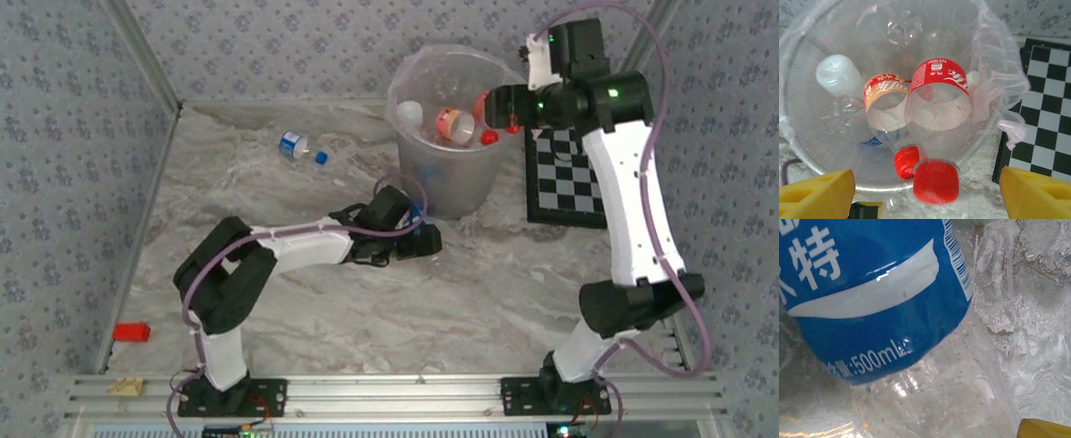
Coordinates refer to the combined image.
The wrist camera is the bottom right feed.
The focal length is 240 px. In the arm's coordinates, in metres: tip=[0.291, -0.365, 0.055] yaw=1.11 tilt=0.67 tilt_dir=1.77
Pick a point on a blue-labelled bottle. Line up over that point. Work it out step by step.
Blue-labelled bottle: at (865, 283)
Going straight down, the gripper lands at: (858, 408)
Error right in the picture ≈ -0.023 m, ignoring height (the point only appears right of the landing spot because of the viewpoint)
Error up in the picture ≈ 0.051 m
Picture right, in the arm's axes = (cos(yaw), sin(yaw)) = (cos(1.11), sin(1.11)) = (0.445, 0.896)
Picture up, in the arm's axes = (-sin(yaw), cos(yaw)) = (-0.896, 0.445)
Move = error right × picture right + error up × picture up = -0.023 × (0.445, 0.896) + 0.051 × (-0.896, 0.445) = (-0.056, 0.002) m
Target = tip + move = (0.291, -0.365) + (-0.056, 0.002) = (0.235, -0.363) m
Length of the move = √((-0.056)² + 0.002²) = 0.056 m
Lined up to begin with (within 0.02 m)? 0.056 ≥ 0.02, so no
